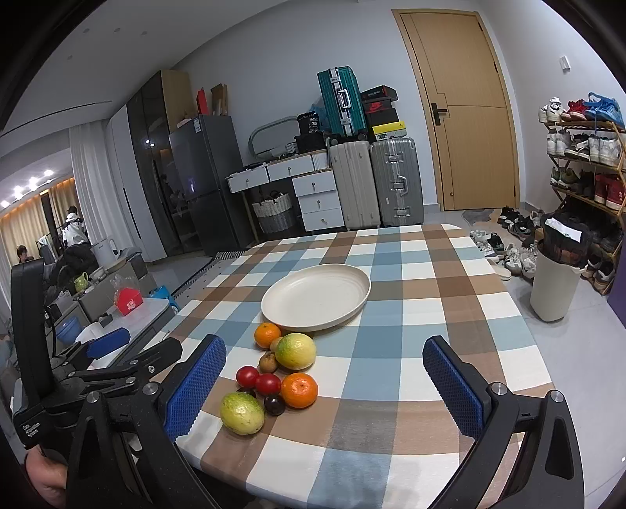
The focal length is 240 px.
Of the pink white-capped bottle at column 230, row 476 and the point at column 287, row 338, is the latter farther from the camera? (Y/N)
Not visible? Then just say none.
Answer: none
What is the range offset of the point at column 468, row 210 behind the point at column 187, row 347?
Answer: Looks like 1.84 m.
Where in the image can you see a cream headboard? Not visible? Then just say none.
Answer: none
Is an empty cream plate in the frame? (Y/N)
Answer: Y
